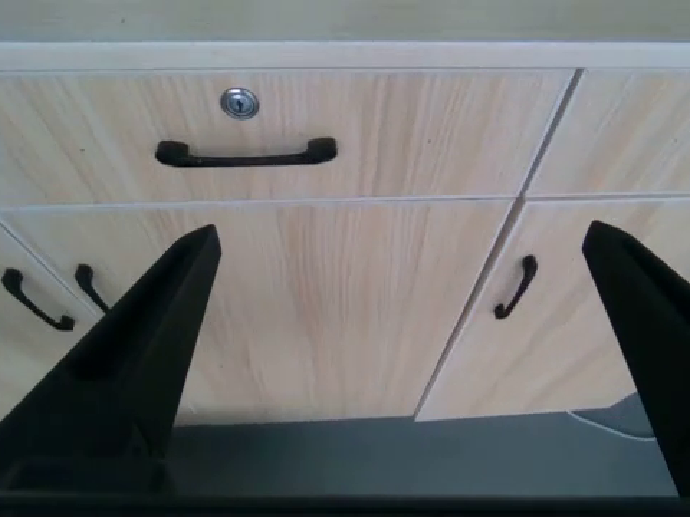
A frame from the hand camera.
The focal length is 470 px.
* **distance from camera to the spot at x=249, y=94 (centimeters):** 32
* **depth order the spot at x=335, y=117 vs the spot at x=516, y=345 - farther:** spot at x=516, y=345
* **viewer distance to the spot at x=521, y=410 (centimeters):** 110
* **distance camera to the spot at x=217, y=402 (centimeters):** 106
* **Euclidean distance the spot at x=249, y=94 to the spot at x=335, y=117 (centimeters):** 6
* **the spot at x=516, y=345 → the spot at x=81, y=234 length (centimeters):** 66
